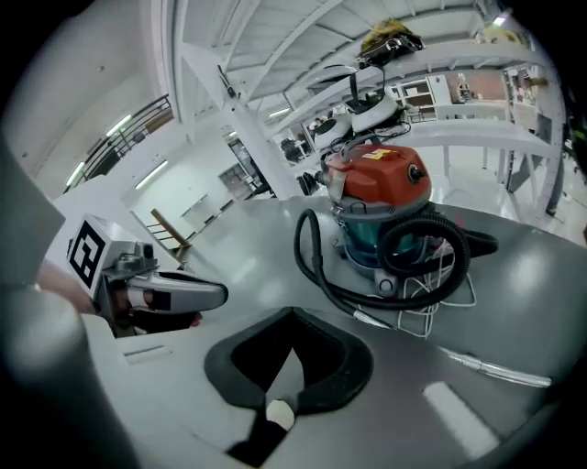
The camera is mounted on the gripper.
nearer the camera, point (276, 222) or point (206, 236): Point (276, 222)
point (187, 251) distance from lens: 9.2 ft
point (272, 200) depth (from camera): 6.8 ft
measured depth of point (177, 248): 9.5 ft
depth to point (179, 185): 11.3 ft
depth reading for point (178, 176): 11.1 ft
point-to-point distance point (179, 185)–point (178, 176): 1.0 ft
